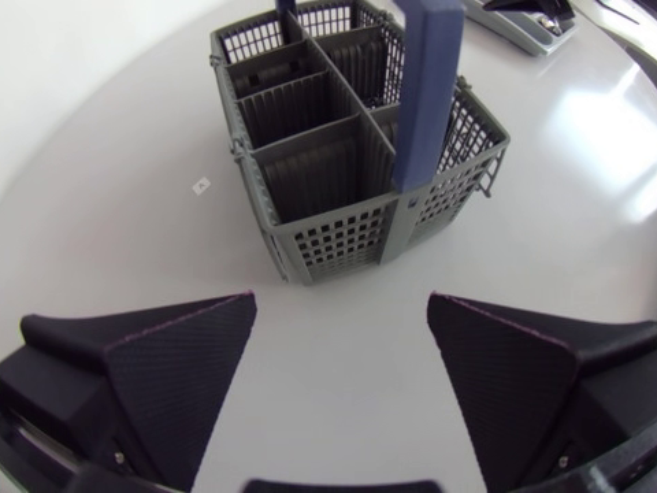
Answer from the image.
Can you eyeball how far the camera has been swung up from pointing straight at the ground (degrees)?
22
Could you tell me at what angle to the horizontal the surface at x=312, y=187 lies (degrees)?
83
